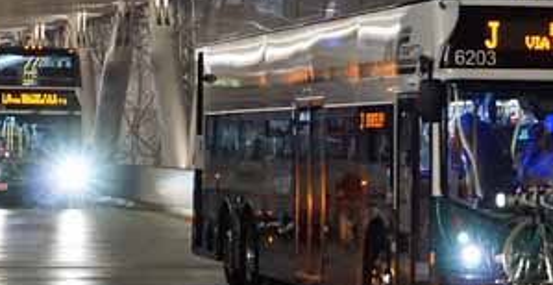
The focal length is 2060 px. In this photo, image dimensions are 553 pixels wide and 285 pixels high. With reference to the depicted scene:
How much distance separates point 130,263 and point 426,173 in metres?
13.6

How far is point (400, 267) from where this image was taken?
18338mm

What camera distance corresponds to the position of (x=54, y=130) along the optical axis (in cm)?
5137

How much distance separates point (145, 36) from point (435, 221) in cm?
5787

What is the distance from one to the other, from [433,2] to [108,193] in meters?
48.6

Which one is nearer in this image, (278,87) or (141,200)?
(278,87)

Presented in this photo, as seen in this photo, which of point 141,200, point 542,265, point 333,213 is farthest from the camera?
point 141,200

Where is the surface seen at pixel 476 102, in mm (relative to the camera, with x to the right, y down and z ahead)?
(1685, -336, 17422)

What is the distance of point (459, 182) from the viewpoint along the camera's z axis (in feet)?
57.2

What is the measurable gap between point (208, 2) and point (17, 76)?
24601 mm

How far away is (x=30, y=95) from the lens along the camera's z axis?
5120cm

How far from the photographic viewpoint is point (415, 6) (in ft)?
59.0

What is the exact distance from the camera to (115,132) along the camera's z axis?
2982 inches

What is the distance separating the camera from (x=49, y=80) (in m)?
51.0

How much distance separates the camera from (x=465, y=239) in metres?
17.4

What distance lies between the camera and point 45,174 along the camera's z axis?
53.0 m

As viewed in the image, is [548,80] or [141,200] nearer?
[548,80]

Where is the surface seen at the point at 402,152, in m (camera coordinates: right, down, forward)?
(1.11, 0.09, 18.29)

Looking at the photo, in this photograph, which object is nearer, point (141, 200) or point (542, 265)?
point (542, 265)

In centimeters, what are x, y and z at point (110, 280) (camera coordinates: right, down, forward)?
(-215, 178, 2666)

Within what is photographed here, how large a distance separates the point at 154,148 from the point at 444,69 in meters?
61.2

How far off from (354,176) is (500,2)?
118 inches

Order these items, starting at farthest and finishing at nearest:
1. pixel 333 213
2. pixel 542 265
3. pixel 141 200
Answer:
pixel 141 200
pixel 333 213
pixel 542 265
